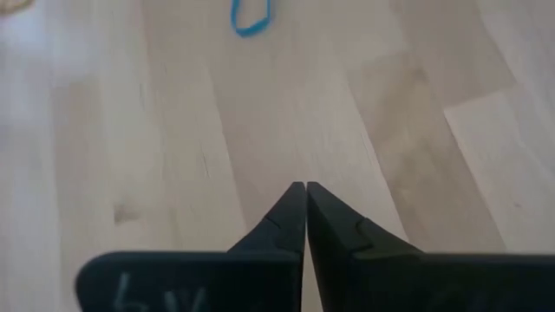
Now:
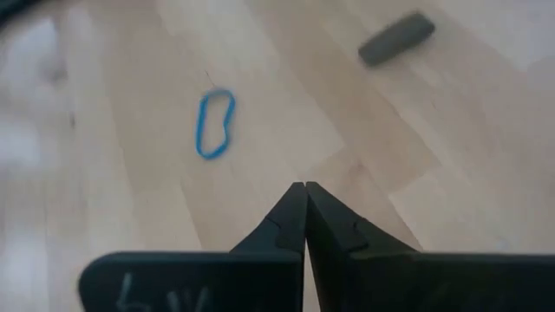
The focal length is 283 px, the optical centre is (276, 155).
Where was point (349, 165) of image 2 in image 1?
[406, 69]
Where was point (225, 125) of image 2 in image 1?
[269, 1]
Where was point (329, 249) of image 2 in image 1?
on the gripper
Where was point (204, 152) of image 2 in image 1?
[239, 26]
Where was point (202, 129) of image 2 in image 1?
[240, 1]
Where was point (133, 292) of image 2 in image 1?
on the gripper
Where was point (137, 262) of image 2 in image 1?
on the gripper
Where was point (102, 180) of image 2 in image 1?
[118, 42]
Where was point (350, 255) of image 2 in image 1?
on the gripper
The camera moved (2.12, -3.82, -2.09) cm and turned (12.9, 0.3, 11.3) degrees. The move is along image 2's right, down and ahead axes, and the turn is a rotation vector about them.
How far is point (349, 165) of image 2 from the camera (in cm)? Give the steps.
Same point in image 1: (406, 69)
Lens distortion: small
With the camera's turn undone = (406, 69) rotated by (-12.9, -0.3, -11.3) degrees = (386, 113)
Disparity in y = 113 - 165 = -52 px
Pixels from centre = 113 - 155 = -42 px
Depth = (focal length × move down - pixels from centre × move ahead) / disparity = (283 × (-3.82) - (-42) × (-2.09)) / (-52) = (-1081.06 - 87.78) / (-52) = -1168.84 / (-52) = 22.5 cm
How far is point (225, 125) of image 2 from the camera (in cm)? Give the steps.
Same point in image 1: (269, 1)
Lens distortion: small
With the camera's turn undone = (269, 1) rotated by (-12.9, -0.3, -11.3) degrees = (247, 79)
Disparity in y = 79 - 125 = -46 px
Pixels from centre = 79 - 155 = -76 px
Depth = (focal length × move down - pixels from centre × move ahead) / disparity = (283 × (-3.82) - (-76) × (-2.09)) / (-46) = (-1081.06 - 158.84) / (-46) = -1239.9 / (-46) = 27.0 cm
